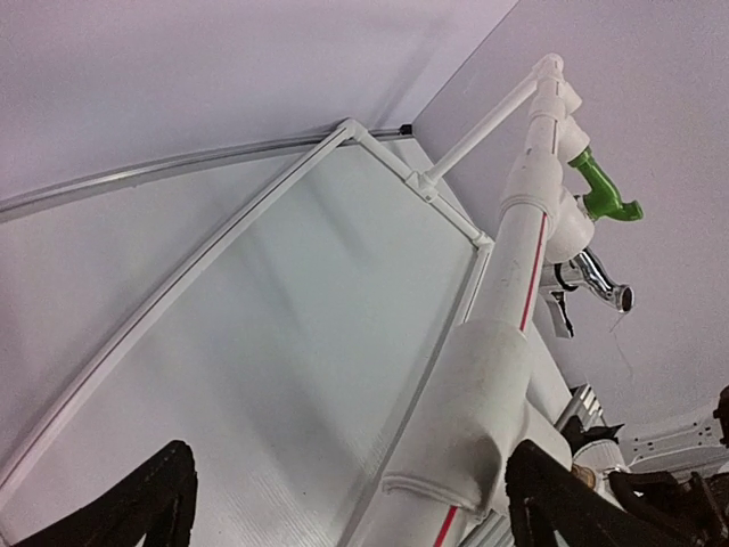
Q1. Want the chrome faucet near x=563, y=278 closer to the image centre? Push it from which side, right or left?
A1. right

Q2. Does the right side of the frame lie nearer to the green faucet near x=604, y=202 than the left side does?
A2. yes

Q3. Seen through the front of a slide of this image, which side holds the chrome faucet near x=563, y=278, left or right?
A3. right

Q4. If the green faucet near x=604, y=202 were pushed to the right in the image, would it end up nearer the photo's centre?
A4. no

